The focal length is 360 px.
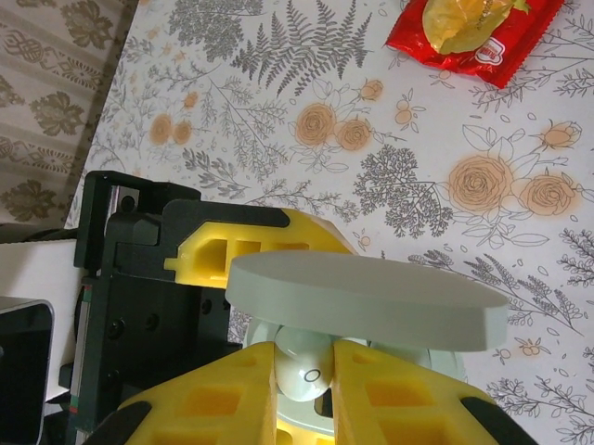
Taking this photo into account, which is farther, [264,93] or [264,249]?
[264,93]

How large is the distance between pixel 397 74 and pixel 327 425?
10.69 inches

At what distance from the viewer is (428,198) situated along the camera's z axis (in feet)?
0.88

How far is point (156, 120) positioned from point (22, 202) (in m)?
0.28

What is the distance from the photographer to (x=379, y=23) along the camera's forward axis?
307 millimetres

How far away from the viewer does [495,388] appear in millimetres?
231

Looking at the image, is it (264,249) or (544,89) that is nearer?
(264,249)

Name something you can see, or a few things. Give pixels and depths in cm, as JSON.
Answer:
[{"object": "lid", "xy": [371, 298], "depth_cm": 6.1}]

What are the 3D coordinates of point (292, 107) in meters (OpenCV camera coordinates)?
(-0.007, -0.109, 0.342)

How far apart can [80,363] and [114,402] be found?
0.056 feet

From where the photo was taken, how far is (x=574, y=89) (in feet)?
0.75

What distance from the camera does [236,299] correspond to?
0.243 ft

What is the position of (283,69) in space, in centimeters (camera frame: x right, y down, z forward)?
(-1.6, -15.0, 35.4)

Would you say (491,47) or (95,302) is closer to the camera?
(95,302)

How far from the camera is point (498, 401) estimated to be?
229 millimetres

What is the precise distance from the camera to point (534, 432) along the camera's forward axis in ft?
0.71

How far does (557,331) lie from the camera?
0.22 metres

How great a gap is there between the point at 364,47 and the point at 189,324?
0.892 ft
